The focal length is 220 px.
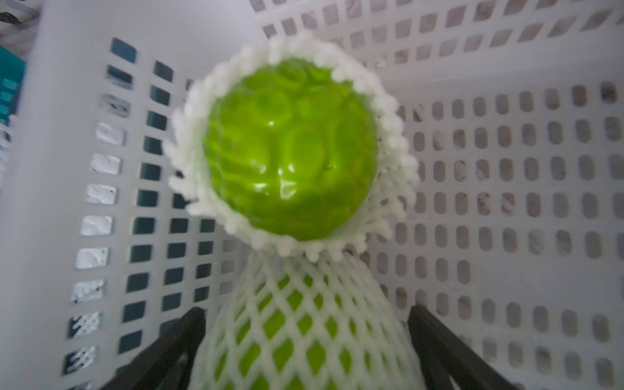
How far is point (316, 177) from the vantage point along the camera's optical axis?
0.061 metres

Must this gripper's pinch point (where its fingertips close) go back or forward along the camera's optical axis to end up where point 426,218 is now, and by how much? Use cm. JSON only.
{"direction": "forward", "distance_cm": 1.9}

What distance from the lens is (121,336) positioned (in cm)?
8.0

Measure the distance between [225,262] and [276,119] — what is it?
0.280ft

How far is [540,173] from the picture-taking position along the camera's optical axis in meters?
0.101

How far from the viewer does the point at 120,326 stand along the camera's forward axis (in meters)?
0.079

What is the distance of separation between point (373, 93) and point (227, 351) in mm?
83

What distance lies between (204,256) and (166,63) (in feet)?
0.266

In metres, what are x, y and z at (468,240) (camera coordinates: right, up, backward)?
(0.079, -0.021, -0.107)

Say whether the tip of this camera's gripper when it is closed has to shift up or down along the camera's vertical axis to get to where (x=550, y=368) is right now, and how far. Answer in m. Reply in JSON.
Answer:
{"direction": "down", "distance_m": 0.018}

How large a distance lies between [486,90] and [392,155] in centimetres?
8.6

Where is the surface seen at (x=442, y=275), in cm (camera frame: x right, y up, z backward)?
(6.8, -3.8, -10.9)

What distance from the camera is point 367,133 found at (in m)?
0.068

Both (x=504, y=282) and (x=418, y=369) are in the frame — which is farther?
(x=504, y=282)

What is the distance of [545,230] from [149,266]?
0.170m

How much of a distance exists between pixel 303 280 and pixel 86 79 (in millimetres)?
95

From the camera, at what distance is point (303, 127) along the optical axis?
6.1 centimetres

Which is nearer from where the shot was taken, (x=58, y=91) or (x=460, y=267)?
(x=58, y=91)

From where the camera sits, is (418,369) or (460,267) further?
(460,267)

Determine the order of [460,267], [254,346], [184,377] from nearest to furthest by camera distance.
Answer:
[254,346], [184,377], [460,267]

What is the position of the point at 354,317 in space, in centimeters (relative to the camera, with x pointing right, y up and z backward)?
(1.4, -3.5, -6.6)

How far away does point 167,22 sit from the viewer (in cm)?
9.0

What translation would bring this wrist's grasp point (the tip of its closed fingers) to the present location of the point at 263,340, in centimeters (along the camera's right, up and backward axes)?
(-1.3, 1.3, 3.6)

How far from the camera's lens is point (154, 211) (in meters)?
0.088

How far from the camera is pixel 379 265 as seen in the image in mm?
121

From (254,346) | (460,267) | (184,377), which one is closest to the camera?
(254,346)

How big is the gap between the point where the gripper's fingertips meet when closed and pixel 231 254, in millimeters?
51
